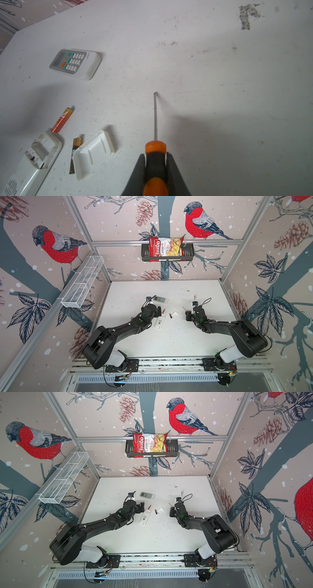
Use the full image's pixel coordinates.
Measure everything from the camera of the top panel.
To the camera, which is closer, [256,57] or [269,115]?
[269,115]

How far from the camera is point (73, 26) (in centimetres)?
32.4

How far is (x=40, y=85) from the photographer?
265 mm

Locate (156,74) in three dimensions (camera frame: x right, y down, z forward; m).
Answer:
(0.002, -0.031, 0.168)

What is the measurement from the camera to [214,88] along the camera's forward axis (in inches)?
5.27

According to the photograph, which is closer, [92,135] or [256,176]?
[256,176]

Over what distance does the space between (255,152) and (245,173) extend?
20mm

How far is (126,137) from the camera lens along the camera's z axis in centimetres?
14.7

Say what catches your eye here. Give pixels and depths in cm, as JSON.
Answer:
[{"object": "dark battery", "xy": [75, 146], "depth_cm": 15.7}, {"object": "table", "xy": [220, 102], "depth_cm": 12.6}, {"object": "loose cover", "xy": [94, 152], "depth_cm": 15.2}, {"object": "screwdriver", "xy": [155, 147], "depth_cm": 8.9}]

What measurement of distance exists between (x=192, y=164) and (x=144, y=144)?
5.7 cm

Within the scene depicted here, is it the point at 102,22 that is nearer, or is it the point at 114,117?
the point at 114,117

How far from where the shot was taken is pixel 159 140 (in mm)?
133

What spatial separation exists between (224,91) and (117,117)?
0.146 m

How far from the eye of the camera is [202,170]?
10.9 centimetres

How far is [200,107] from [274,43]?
11.3cm

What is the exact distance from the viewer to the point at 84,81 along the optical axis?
0.711ft

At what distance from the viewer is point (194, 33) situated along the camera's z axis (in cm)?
17.3

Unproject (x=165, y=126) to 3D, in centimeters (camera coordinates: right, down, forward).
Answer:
(1.2, 3.5, 13.6)
